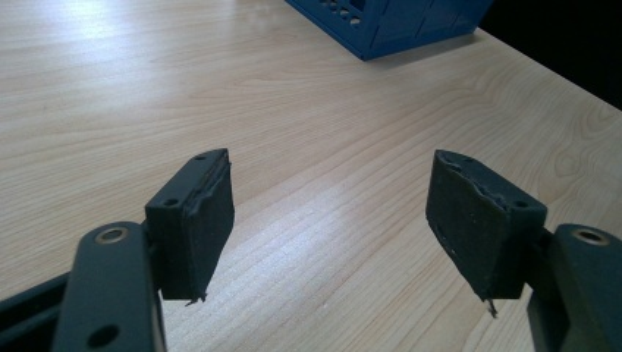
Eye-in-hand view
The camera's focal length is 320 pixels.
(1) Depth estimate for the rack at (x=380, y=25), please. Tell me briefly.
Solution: The rack at (x=380, y=25) lies at roughly 32.1 cm from the camera.
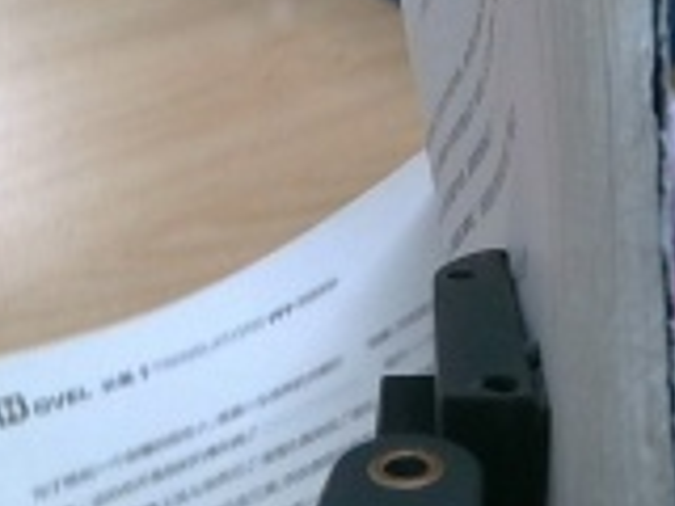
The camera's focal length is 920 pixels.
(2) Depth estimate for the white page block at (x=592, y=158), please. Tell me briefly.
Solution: The white page block at (x=592, y=158) lies at roughly 6.8 cm from the camera.
